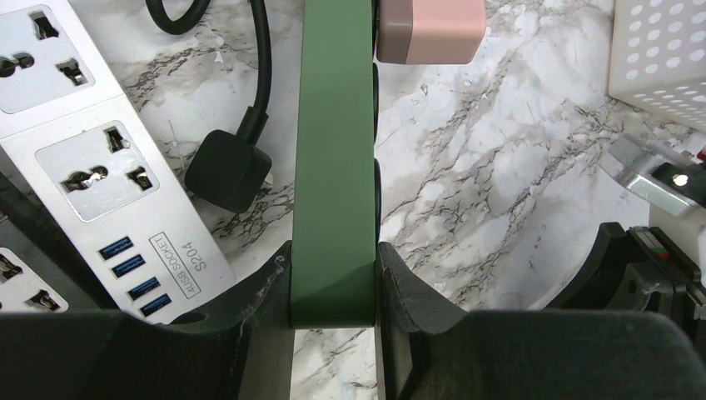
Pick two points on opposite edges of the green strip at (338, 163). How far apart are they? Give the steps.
True span ~ 2.7 cm
Endpoints: (296, 163), (373, 164)
Span in the image = sqrt((373 - 296)**2 + (164 - 163)**2) = 77 px
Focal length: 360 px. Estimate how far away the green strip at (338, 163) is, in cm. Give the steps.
Depth = focal length * true span / span in the image = 360 * 2.7 / 77 = 12.6 cm
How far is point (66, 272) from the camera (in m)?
0.144
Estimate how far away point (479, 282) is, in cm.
28.8
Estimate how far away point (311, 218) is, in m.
0.123
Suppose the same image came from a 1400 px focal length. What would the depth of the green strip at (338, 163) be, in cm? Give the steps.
Depth = focal length * true span / span in the image = 1400 * 2.7 / 77 = 49.1 cm
